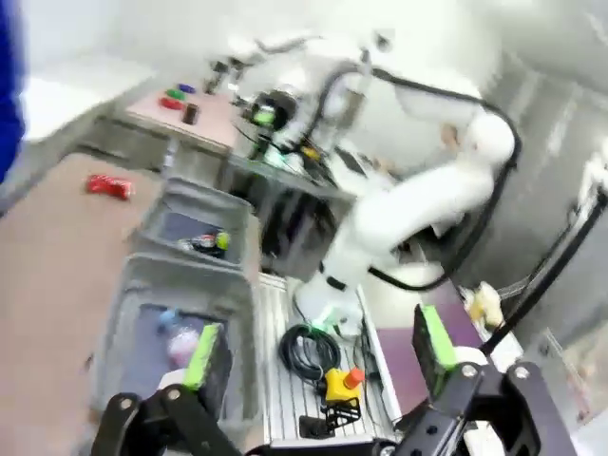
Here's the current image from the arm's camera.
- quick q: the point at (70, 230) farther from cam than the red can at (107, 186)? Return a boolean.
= False
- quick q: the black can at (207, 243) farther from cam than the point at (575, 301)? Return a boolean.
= False
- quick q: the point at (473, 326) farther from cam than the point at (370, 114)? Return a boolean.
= False
